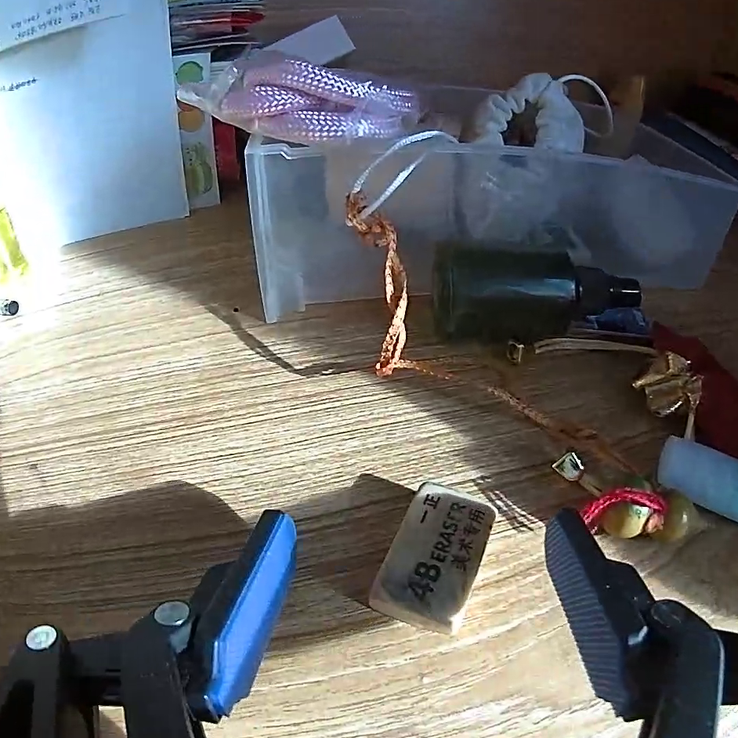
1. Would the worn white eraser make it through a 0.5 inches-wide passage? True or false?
False
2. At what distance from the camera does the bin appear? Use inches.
The bin sits about 7.7 inches away.
